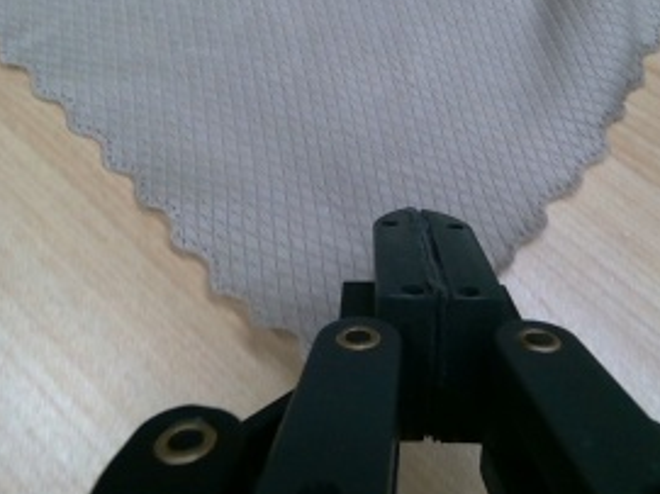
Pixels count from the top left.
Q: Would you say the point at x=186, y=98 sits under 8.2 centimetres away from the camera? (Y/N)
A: N
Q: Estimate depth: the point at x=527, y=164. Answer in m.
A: 0.124 metres
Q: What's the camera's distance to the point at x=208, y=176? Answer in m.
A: 0.124 metres
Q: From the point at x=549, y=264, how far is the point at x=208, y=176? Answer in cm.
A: 7.9 centimetres
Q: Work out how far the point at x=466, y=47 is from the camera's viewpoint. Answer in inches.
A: 5.4 inches
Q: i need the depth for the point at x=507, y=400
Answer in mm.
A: 67 millimetres
